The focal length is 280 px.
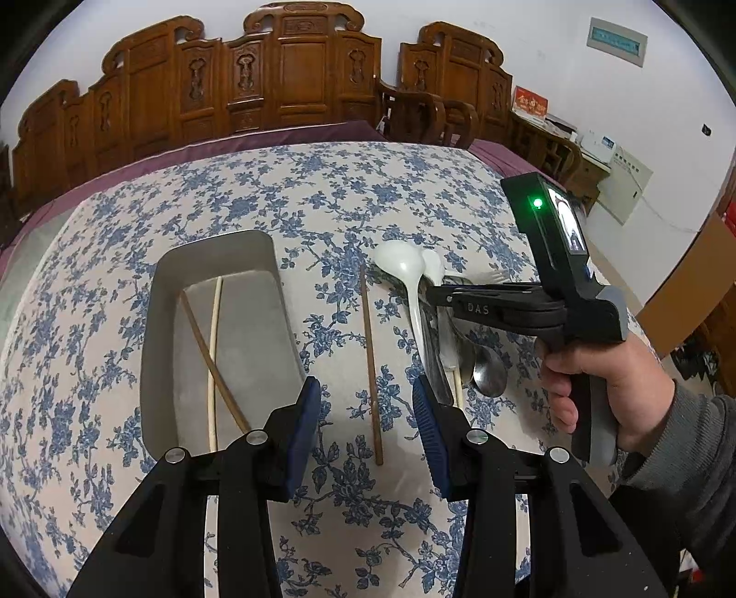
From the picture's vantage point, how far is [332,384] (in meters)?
0.23

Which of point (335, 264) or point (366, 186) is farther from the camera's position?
point (366, 186)

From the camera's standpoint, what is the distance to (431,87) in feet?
3.44

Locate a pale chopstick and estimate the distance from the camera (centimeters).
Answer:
(214, 331), 24.0 centimeters

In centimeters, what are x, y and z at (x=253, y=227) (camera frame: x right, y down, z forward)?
(-15.4, -11.5, 34.7)

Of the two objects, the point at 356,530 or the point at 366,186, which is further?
the point at 366,186

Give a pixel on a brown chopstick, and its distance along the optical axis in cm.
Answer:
[370, 364], 24.4 cm

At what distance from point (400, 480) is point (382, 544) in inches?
2.11

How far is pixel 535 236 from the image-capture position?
0.15 metres

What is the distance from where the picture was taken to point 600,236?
1.33 metres

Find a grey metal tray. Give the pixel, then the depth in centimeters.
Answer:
(207, 262), 26.3 centimeters

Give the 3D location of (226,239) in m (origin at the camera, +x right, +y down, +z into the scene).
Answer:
(-0.143, -0.074, 0.254)

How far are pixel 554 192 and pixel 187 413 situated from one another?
0.33 meters

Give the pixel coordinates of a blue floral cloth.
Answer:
(350, 193)

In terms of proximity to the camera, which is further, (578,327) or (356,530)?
(356,530)

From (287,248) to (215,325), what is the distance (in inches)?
5.16

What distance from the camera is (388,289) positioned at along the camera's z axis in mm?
303

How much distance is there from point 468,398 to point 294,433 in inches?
7.57

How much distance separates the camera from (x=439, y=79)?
102.3 cm

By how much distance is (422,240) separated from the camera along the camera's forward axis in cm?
36.9

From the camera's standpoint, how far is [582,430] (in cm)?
15.2
